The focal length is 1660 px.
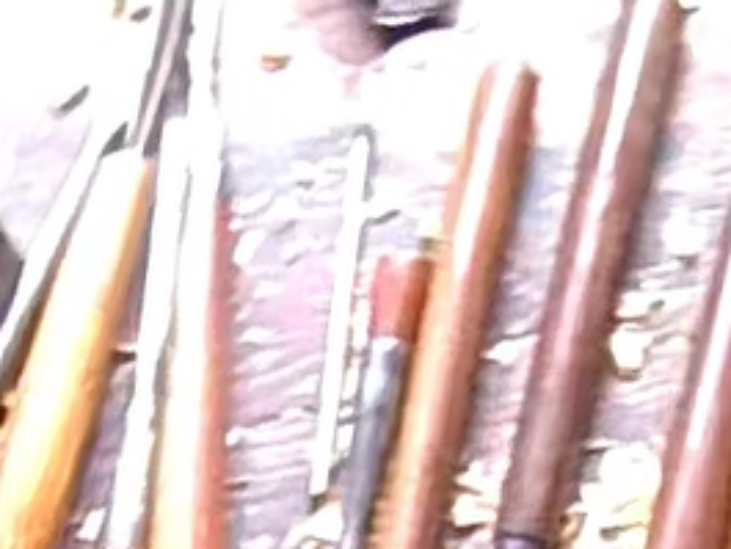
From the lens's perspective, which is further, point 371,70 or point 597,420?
point 371,70

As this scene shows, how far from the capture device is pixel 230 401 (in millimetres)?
407

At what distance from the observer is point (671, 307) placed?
0.412m

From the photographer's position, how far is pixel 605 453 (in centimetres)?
39.2

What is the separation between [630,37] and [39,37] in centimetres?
16.2

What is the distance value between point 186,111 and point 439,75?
0.069 meters

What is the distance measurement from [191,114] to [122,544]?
120mm

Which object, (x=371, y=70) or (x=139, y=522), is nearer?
(x=139, y=522)

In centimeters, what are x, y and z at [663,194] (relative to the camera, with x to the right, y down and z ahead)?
(7.7, -2.1, 42.7)

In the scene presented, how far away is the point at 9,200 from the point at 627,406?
6.57 inches

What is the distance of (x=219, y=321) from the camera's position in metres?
0.416

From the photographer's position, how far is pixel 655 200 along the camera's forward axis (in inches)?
16.83

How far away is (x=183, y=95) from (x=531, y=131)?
93 mm

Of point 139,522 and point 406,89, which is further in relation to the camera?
point 406,89

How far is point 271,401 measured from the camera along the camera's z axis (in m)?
0.408

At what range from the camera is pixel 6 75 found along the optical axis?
46.6cm

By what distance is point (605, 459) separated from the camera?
39.2 cm

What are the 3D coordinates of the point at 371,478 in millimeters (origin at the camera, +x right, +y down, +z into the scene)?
(2, 47, 390)

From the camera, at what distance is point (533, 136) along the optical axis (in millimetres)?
442

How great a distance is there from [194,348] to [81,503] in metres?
0.044

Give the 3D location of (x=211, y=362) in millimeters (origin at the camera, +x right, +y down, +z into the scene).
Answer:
(-36, 21, 407)
